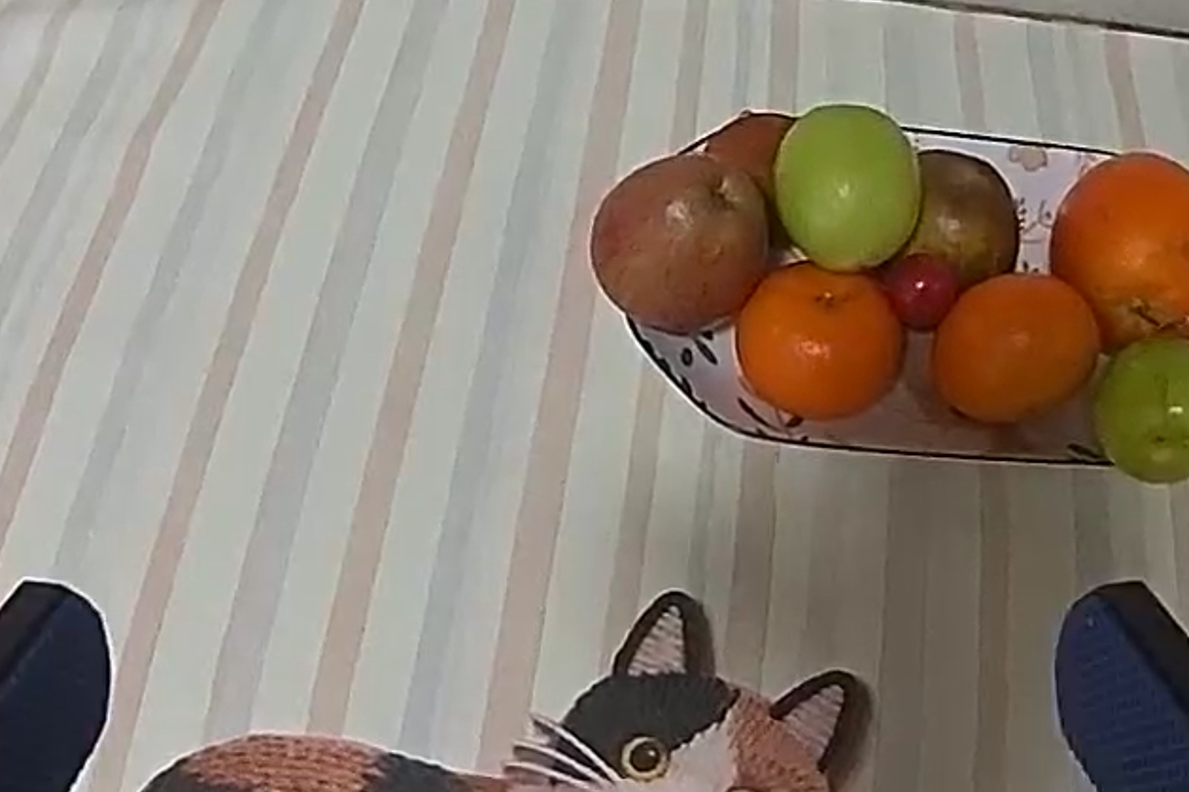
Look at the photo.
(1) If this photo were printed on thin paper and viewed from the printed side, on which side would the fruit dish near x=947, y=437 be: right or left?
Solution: right
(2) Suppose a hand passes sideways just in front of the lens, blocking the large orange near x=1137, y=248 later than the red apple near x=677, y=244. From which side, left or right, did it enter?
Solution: left
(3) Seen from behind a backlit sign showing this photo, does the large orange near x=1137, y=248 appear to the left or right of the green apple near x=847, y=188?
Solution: left
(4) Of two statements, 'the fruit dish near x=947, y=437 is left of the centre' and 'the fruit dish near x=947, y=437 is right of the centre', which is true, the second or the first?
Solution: the second
